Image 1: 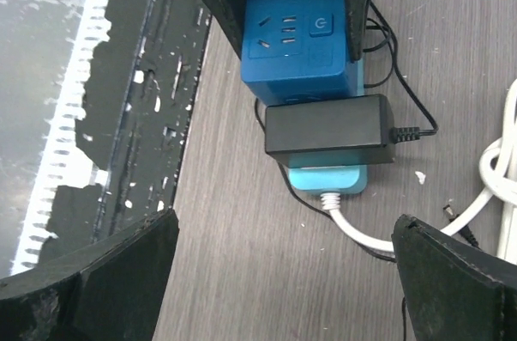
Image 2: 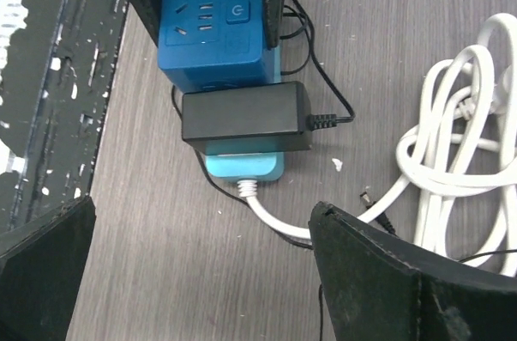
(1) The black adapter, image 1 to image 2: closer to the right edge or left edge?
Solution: left edge
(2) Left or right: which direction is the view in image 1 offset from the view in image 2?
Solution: left
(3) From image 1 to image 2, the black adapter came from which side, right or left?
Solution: right
